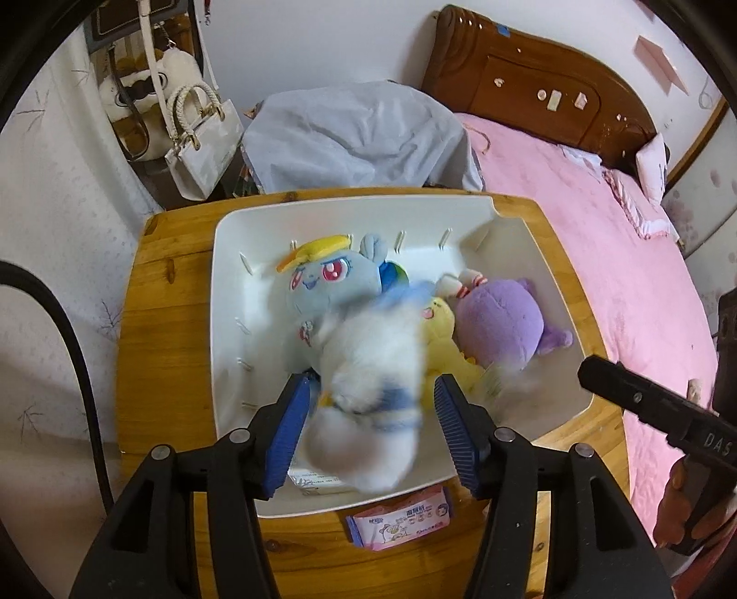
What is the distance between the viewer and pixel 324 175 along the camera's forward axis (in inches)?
19.37

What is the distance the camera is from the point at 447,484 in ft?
0.745

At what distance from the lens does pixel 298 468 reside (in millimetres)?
164

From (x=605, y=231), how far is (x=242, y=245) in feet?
3.246

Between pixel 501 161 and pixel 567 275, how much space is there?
1.484 ft

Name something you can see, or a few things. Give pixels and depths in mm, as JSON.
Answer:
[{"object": "blue pony plush", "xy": [323, 281], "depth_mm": 220}, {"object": "pink bed", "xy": [599, 231], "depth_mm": 644}, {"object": "blurred white-and-blue fluffy plush", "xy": [373, 350], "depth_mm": 170}, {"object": "yellow plush", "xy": [442, 332], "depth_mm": 236}, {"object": "purple plush", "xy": [498, 318], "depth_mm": 237}, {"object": "pink tissue pack", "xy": [399, 523], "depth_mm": 186}]

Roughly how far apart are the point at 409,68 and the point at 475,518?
106.5cm

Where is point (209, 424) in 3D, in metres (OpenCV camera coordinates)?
(-0.150, 0.109, 0.220)

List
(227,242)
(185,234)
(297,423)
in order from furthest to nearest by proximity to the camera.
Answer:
(185,234)
(227,242)
(297,423)

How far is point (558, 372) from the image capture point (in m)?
0.236

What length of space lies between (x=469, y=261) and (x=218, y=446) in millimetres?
336

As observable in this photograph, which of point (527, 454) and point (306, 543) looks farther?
point (306, 543)

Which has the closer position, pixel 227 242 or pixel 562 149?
pixel 227 242

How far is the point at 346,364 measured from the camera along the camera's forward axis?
165 mm

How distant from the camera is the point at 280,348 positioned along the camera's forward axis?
0.261 metres

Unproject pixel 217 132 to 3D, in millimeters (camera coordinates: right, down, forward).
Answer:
(-302, -350, 425)

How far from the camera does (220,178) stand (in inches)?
21.19

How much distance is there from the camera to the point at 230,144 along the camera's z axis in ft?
1.561
